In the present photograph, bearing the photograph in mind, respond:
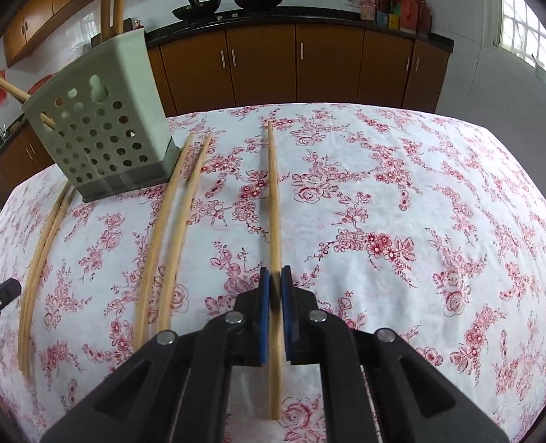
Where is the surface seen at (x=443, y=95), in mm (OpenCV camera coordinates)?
(1300, -964, 1088)

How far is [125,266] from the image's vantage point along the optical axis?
137 mm

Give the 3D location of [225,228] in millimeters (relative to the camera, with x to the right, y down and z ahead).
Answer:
(-34, 5, 155)

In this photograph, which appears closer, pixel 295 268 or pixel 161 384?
pixel 161 384

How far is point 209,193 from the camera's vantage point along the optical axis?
17.8cm

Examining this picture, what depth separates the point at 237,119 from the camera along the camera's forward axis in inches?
10.09

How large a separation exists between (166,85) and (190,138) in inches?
46.18

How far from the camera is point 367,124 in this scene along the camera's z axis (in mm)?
246

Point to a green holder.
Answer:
(107, 144)

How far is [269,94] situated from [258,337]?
4.493 feet

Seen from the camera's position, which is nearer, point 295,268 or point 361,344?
point 361,344

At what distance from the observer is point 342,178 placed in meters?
0.183

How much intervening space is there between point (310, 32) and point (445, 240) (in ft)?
4.195

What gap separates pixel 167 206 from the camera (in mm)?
167

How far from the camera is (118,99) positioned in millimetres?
116

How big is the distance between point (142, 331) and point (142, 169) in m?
0.141

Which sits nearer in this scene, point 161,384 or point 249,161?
point 161,384

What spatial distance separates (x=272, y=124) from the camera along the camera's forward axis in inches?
9.54
